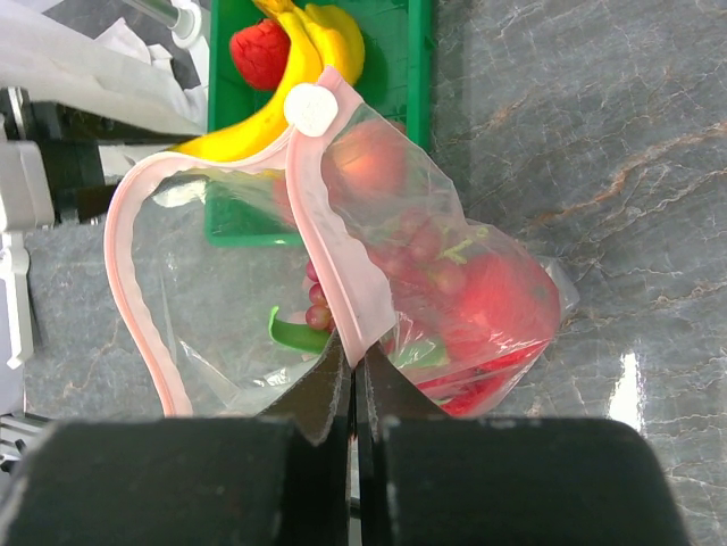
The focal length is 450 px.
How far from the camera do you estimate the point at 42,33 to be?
38.7 centimetres

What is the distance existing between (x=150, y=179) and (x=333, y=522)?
0.18 m

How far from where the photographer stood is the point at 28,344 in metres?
0.75

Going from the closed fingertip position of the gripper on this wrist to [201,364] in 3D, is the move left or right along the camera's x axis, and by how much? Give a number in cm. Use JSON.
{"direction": "left", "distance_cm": 7.4}

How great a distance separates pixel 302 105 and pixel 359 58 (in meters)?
0.30

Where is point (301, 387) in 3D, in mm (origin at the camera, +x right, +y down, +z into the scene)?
(-13, 24, 93)

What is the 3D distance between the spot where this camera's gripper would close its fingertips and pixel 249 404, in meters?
0.09

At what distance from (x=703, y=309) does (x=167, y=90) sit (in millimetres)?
553

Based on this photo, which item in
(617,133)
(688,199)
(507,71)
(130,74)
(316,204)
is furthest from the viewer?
(130,74)

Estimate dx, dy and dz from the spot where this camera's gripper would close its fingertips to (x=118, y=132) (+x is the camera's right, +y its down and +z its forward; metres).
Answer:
(-0.161, -0.116, 0.146)

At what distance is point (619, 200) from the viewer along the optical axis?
0.35 meters

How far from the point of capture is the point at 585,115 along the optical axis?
14.18 inches

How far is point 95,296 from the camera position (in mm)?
682

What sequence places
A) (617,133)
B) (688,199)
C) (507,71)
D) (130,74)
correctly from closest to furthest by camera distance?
(688,199), (617,133), (507,71), (130,74)

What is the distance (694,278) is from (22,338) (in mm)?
924

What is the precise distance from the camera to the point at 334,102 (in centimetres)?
14.7

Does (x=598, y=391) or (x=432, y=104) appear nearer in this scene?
(x=598, y=391)

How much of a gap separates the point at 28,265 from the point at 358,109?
2.811 ft

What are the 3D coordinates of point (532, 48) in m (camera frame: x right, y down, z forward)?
(0.148, -0.195, 0.381)

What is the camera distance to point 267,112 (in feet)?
1.04

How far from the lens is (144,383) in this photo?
2.040 ft

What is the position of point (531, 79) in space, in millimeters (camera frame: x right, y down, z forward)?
(147, -168, 381)

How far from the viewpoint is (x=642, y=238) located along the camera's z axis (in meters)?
0.34

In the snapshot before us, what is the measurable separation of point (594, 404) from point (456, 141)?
0.836 ft

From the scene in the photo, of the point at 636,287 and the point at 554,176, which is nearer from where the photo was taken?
the point at 636,287

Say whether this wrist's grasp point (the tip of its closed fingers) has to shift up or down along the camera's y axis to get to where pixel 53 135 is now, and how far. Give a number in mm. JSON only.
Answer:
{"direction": "up", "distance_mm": 100}
